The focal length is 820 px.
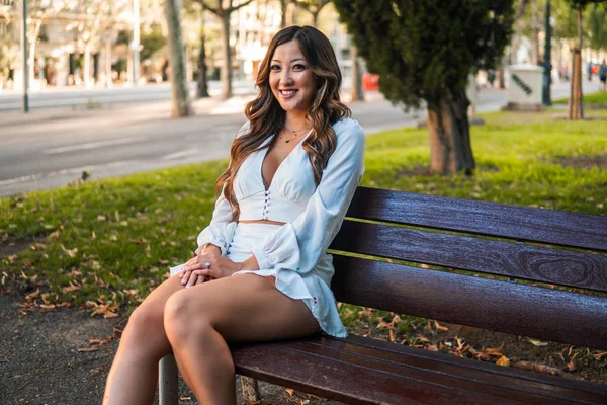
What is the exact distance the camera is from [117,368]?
293 centimetres

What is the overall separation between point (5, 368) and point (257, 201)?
188 cm

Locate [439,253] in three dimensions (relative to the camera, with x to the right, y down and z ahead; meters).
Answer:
(0.55, 0.21, 3.32)

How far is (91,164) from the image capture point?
1324cm

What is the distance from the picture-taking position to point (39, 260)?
622 centimetres

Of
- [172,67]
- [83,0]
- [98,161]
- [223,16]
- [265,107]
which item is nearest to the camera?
[265,107]

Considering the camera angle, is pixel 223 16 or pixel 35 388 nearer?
pixel 35 388

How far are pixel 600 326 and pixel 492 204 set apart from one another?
62 cm

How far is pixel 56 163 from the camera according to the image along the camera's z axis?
44.0 feet

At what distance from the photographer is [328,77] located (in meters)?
3.50

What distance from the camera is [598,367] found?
4.16m

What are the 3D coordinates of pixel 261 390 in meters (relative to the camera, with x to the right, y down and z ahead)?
(-0.21, 0.92, 4.04)

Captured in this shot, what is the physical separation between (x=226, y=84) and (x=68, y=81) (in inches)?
1049

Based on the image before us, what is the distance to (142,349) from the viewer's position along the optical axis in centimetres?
300

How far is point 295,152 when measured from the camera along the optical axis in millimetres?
3471

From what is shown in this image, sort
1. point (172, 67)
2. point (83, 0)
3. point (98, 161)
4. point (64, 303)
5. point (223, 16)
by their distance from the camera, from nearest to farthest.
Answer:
point (64, 303) < point (98, 161) < point (172, 67) < point (223, 16) < point (83, 0)

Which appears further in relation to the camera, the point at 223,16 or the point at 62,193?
the point at 223,16

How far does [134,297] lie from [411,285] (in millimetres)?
2654

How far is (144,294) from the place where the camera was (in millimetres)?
5457

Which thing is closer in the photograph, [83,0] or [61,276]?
[61,276]

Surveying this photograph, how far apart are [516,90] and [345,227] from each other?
22.0 meters

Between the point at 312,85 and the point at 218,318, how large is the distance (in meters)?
1.16

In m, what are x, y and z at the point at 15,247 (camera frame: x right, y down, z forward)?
(-2.33, 0.36, 6.68)
